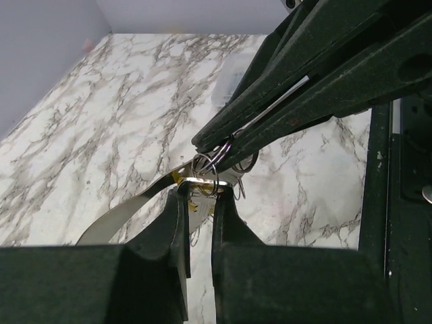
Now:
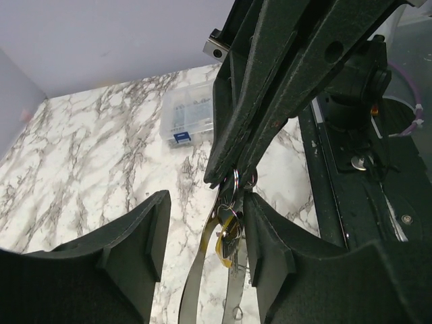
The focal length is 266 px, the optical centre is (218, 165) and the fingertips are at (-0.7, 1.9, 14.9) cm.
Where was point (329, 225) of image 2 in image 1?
[370, 253]
